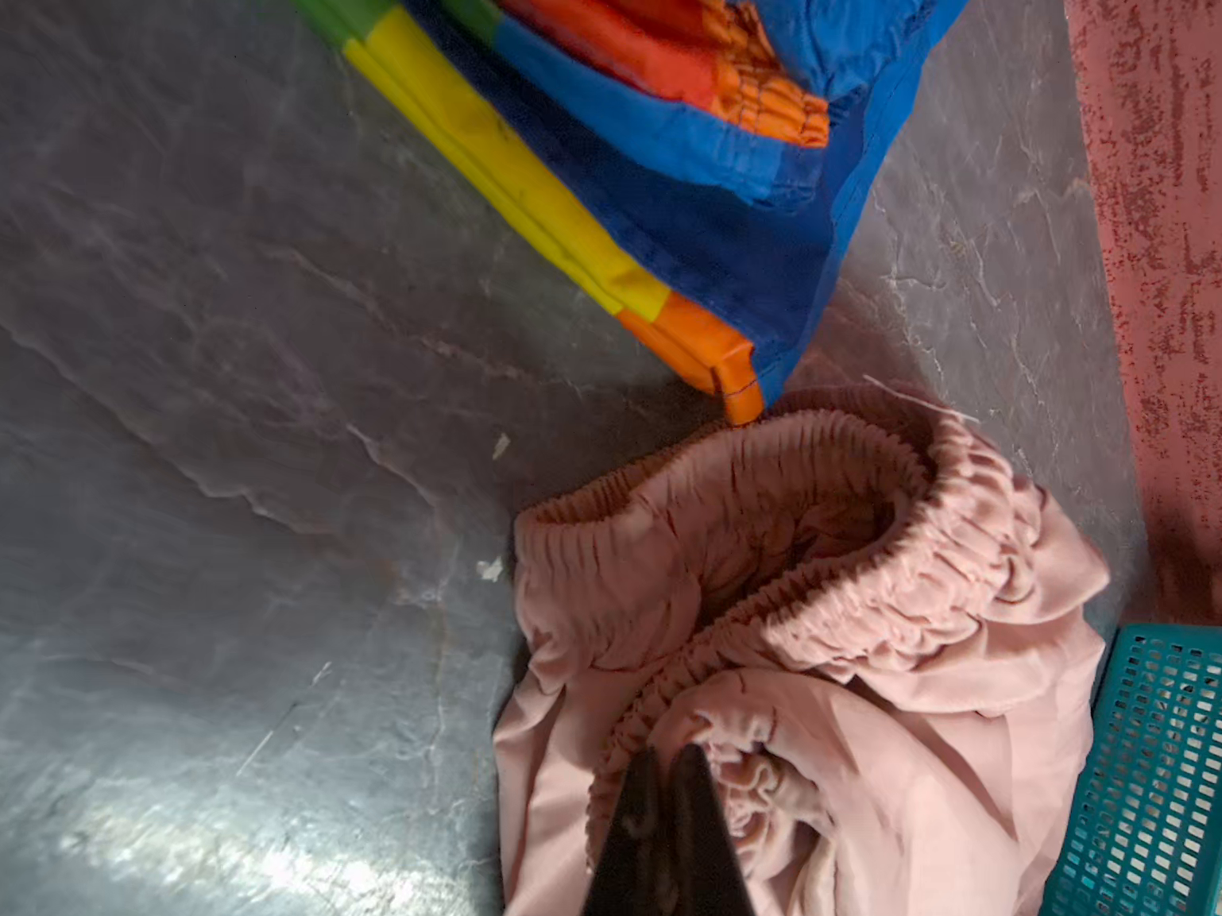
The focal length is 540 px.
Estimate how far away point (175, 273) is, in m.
0.093
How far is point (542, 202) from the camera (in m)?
0.110
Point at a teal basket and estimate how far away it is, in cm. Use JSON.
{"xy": [1134, 885], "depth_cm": 44.3}
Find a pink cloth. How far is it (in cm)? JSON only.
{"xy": [826, 587], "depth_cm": 11.6}
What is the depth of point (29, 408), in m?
0.085
